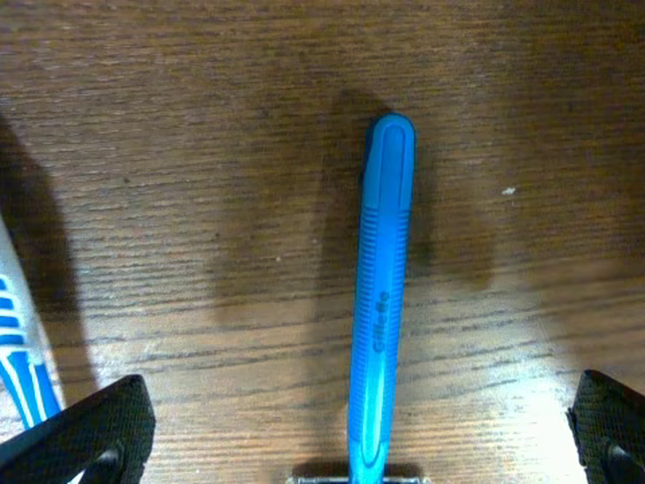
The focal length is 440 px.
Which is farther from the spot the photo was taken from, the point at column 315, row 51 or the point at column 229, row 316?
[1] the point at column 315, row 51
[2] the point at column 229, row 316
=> 2
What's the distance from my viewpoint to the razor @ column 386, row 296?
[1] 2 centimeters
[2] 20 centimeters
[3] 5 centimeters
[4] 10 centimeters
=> 4
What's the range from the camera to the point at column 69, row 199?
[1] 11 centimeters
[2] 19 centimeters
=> 1
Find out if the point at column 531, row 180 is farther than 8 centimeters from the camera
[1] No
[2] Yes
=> 2
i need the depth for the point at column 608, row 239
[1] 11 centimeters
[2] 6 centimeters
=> 1
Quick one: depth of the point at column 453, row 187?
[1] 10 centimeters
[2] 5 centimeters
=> 1
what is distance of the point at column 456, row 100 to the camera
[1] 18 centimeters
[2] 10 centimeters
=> 2
